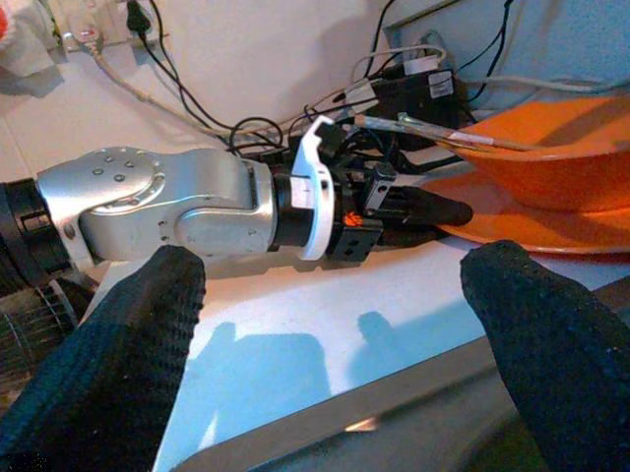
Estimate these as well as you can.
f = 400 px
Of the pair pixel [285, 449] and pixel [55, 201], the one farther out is pixel [55, 201].
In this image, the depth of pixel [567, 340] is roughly 66 millimetres.
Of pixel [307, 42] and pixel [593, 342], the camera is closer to pixel [593, 342].
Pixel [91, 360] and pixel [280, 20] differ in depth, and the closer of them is pixel [91, 360].
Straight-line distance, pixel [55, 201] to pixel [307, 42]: 639 millimetres.
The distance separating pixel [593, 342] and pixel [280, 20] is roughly 762 millimetres.
